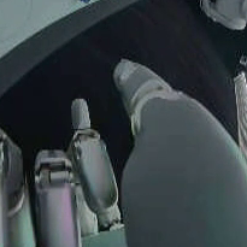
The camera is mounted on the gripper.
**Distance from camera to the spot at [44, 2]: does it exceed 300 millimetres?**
No

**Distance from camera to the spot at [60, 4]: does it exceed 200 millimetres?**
Yes

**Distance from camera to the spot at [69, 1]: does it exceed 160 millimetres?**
Yes

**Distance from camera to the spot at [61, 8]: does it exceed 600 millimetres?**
No

